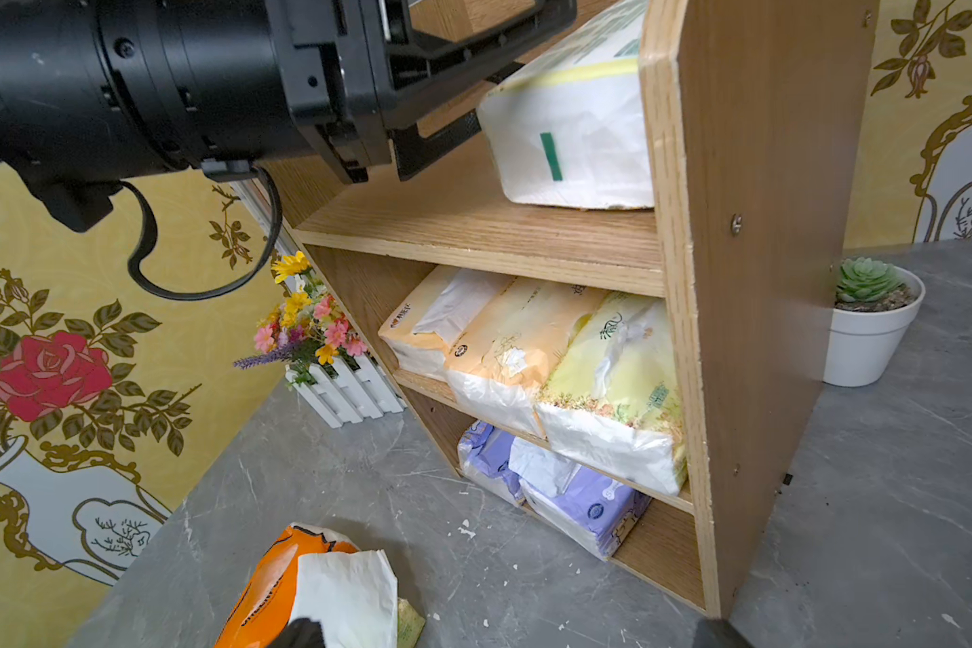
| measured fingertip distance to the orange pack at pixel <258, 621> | 42.6 centimeters |
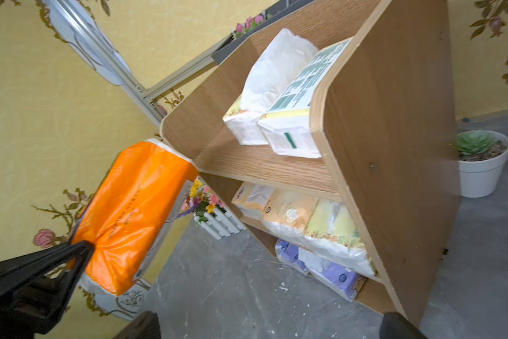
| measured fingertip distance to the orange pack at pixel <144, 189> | 21.5 centimeters |
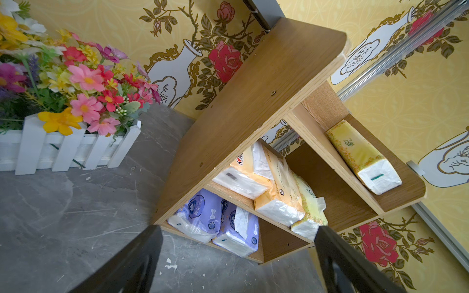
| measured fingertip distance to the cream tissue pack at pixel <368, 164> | 29.2 centimeters |
